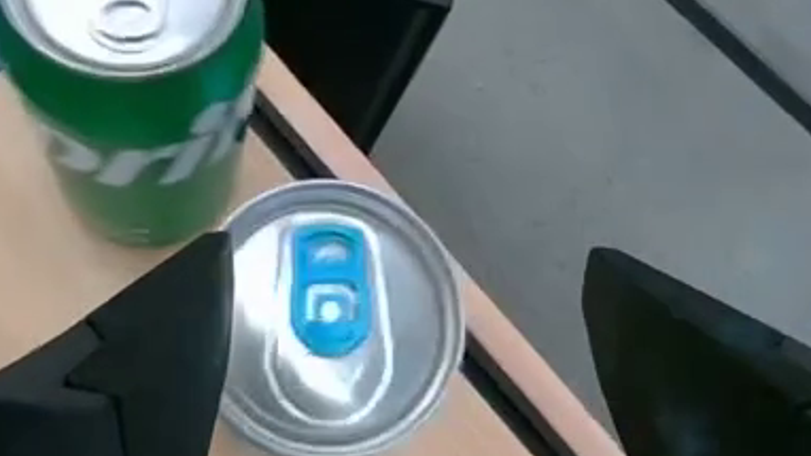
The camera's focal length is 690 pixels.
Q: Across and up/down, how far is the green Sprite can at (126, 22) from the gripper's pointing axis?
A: Left: 0.06 meters / up: 0.03 meters.
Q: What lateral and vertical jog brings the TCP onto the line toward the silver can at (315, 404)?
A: Left: 0.02 meters / down: 0.02 meters.
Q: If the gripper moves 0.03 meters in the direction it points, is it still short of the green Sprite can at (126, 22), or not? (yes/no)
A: Yes.
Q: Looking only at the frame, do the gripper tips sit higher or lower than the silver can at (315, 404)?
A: Higher.
